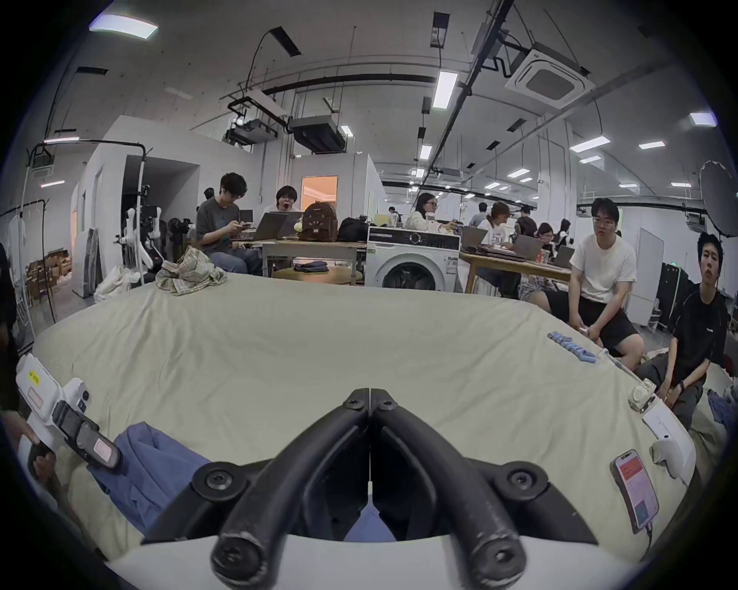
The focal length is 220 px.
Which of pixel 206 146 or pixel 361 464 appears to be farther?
pixel 206 146

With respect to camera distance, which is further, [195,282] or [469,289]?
[469,289]

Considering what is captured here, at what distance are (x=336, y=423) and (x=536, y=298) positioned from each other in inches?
63.30

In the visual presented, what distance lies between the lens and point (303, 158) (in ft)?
18.11

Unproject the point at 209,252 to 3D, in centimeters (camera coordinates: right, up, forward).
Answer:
(-129.7, 34.8, 145.6)

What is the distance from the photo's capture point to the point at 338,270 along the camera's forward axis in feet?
6.58

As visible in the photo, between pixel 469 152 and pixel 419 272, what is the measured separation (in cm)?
775.5

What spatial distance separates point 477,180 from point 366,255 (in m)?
7.69

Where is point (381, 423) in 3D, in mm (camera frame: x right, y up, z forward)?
(5, -52, 80)

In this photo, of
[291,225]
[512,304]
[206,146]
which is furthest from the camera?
[206,146]

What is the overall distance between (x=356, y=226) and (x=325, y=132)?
4.64 metres

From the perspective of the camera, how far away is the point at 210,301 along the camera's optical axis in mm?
644

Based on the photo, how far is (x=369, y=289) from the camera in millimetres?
955

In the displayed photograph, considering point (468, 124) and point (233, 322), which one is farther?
point (468, 124)

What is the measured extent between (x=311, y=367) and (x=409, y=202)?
782.3cm

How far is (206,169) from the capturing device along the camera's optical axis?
351.9cm

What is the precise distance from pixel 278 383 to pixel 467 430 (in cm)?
30.5

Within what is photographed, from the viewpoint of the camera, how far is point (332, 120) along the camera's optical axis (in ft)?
13.46

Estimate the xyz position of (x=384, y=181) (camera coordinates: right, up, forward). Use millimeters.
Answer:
(577, 4069, 7131)

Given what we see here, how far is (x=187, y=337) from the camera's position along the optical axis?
0.41 metres

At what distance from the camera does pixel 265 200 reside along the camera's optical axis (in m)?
5.35

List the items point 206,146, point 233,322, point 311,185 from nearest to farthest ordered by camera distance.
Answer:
point 233,322, point 206,146, point 311,185

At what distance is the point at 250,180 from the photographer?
4.97m
